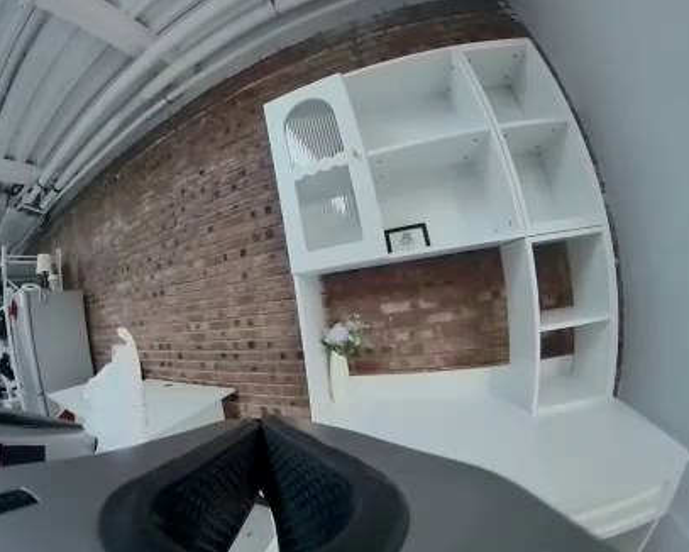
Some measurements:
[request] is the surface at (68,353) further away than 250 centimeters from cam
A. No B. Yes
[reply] A. No
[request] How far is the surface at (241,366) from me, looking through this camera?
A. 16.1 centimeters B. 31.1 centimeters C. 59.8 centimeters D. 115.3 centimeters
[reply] D. 115.3 centimeters
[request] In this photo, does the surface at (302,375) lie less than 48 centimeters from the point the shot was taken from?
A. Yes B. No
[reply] B. No
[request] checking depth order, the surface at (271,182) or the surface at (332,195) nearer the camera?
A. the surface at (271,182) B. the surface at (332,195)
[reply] B. the surface at (332,195)
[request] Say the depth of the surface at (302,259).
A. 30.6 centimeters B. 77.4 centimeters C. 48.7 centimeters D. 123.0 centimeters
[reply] B. 77.4 centimeters
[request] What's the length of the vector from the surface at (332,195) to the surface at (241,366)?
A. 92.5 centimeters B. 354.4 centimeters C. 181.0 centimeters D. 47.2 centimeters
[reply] A. 92.5 centimeters
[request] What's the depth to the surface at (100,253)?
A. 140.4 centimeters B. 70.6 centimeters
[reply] A. 140.4 centimeters
